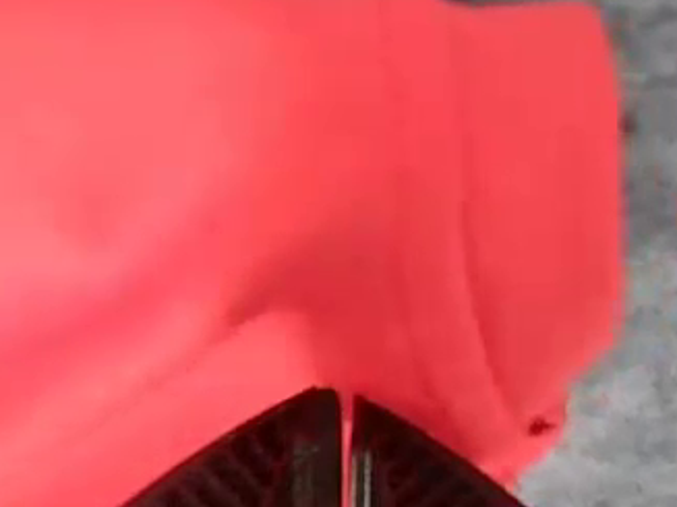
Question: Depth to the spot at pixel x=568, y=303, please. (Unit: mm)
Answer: 118 mm

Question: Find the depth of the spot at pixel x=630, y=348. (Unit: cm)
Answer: 13 cm

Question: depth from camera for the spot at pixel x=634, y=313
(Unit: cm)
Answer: 13 cm

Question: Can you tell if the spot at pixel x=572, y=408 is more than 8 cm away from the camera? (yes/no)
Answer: Yes

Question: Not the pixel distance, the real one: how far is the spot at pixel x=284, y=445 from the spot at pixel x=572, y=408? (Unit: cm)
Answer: 5 cm

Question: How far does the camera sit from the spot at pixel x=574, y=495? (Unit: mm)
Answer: 149 mm

